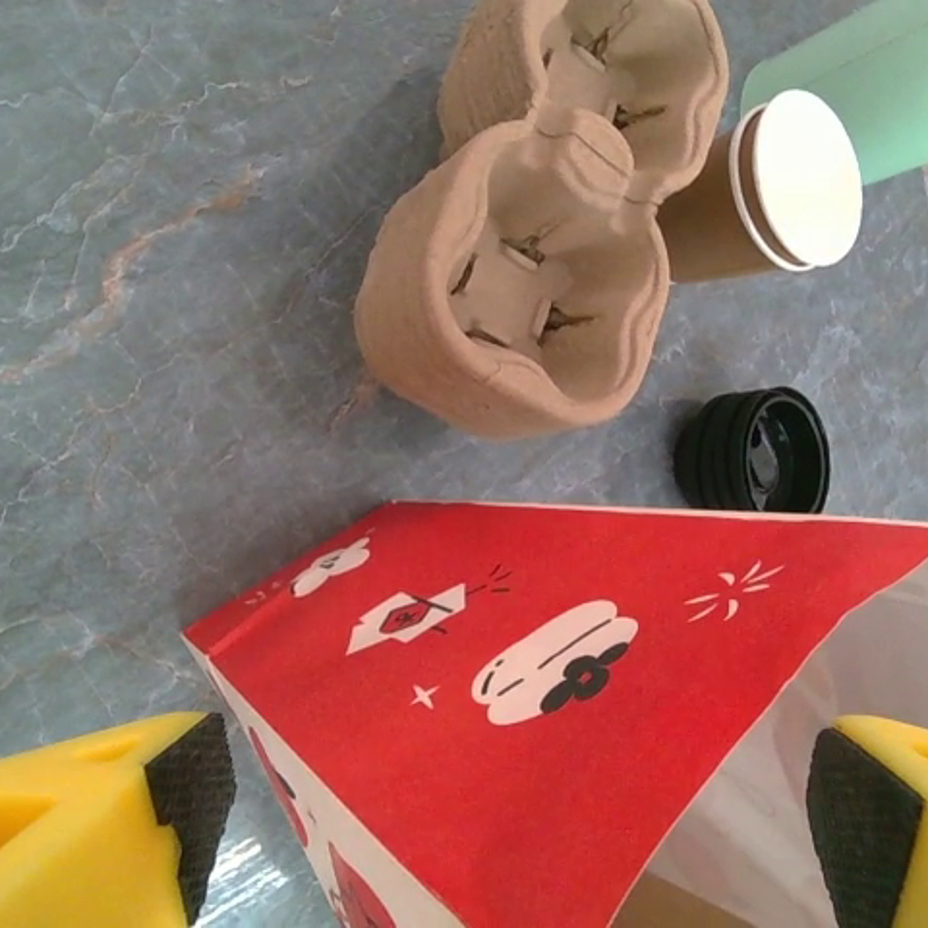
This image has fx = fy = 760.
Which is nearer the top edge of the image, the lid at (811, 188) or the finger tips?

The lid at (811, 188)

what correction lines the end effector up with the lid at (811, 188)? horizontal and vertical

Right 14.7 cm, then up 3.1 cm

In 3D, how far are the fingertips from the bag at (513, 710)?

5.7 cm

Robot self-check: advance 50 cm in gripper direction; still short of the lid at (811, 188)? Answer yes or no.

No

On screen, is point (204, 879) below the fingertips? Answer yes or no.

Yes

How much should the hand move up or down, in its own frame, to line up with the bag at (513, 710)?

Down 3.6 cm

